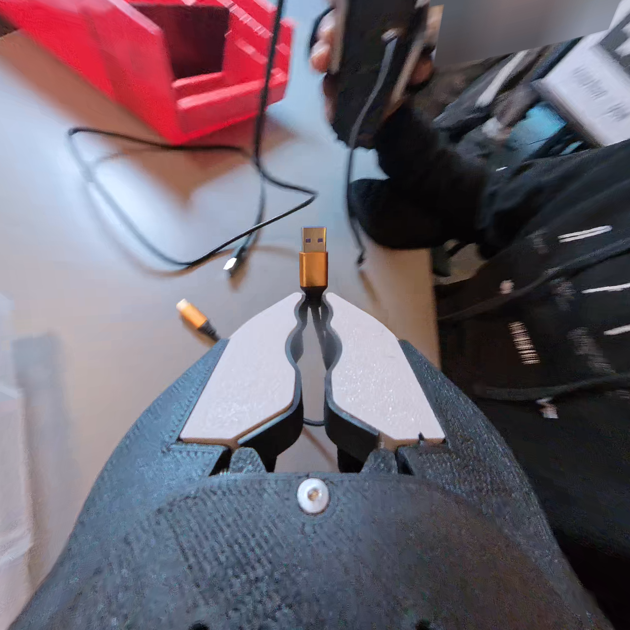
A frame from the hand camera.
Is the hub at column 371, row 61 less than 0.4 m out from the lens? yes
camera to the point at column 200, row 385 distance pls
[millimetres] 77 mm
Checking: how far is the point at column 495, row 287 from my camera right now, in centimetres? 32.8 cm
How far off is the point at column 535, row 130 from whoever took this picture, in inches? 84.0 in
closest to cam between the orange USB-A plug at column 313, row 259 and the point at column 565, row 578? the point at column 565, row 578
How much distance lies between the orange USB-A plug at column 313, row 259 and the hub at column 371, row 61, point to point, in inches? 7.9 in
